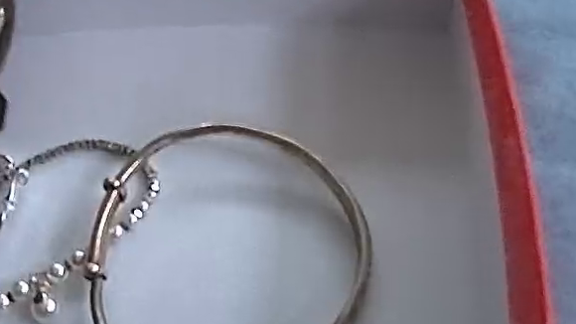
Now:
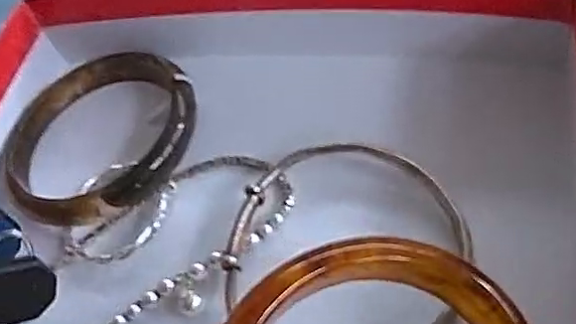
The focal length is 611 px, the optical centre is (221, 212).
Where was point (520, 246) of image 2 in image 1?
[413, 211]
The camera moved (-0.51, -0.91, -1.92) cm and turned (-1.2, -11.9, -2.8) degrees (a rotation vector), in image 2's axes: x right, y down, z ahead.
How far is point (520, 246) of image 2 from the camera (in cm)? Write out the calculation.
Same point in image 1: (413, 211)
Lens distortion: too large to triangulate
Estimated depth: about 14.8 cm
